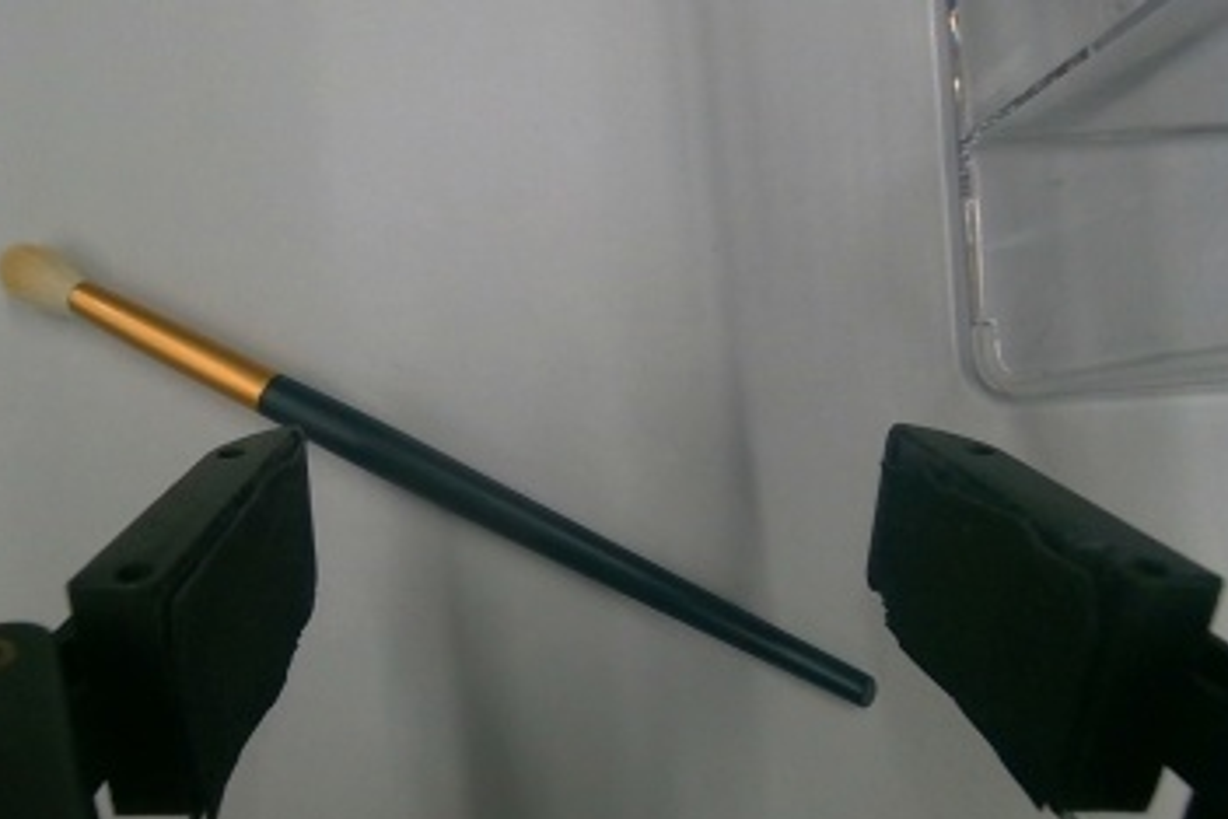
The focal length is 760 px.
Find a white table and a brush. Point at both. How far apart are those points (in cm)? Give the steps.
White table: at (362, 159), depth ≈ 12.7 cm
Brush: at (484, 495), depth ≈ 12.1 cm
Difference across the image ≈ 5.9 cm
Depth difference = 12.7 − 12.1 = 0.6 cm
Distance = √(difference across the image² + depth difference²) = √(5.9² + 0.6²) = 5.9 cm
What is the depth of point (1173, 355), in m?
0.125
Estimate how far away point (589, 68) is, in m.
0.127
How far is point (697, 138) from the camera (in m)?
0.127
